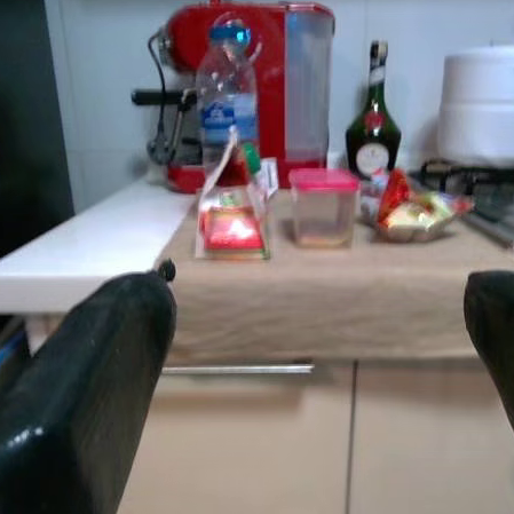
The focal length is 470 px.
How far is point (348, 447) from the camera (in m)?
0.47
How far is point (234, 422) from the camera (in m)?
0.45
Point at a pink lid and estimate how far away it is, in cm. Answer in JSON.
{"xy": [305, 181], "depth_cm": 43.7}
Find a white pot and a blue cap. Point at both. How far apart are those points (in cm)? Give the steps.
White pot: pixel (488, 135), depth ≈ 67.8 cm
Blue cap: pixel (238, 33), depth ≈ 47.5 cm
Offset in the image plane ≈ 35.0 cm
Depth offset = 67.8 − 47.5 = 20.3 cm
Distance = √(offset in the image plane² + depth offset²) = √(35.0² + 20.3²) = 40.5 cm
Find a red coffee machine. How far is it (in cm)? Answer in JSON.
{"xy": [290, 50], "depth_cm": 66.0}
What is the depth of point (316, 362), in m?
0.42
